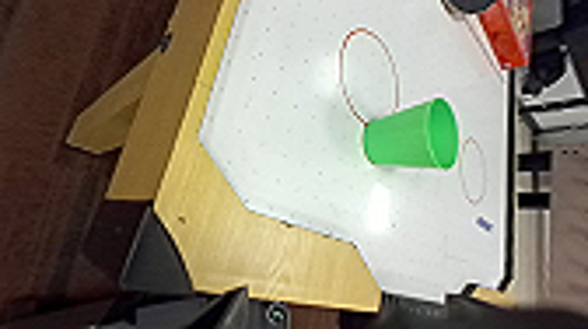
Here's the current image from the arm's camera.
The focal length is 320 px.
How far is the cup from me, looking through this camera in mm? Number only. 314
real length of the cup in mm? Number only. 103
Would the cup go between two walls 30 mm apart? No
